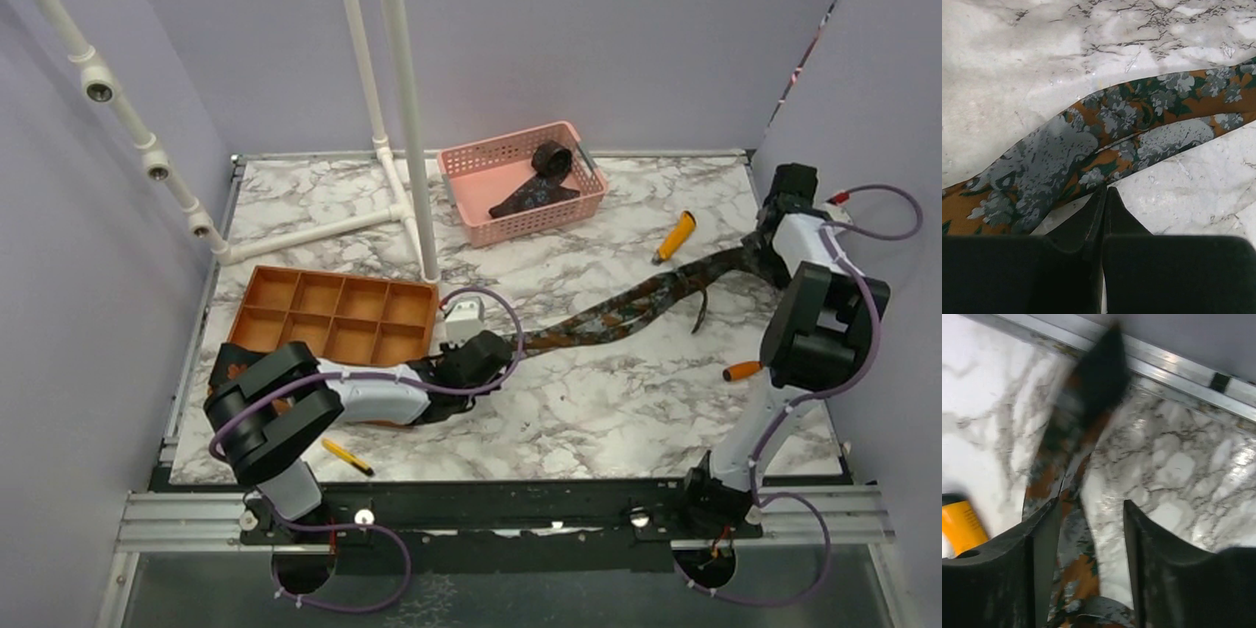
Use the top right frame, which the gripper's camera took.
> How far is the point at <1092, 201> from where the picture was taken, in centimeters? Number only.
11.7
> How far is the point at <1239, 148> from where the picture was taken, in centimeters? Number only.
17.4
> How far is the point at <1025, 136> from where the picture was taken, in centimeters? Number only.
14.1
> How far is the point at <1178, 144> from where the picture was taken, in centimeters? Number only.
16.0
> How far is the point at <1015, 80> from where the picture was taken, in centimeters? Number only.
13.9
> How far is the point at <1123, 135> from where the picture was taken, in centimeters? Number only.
15.2
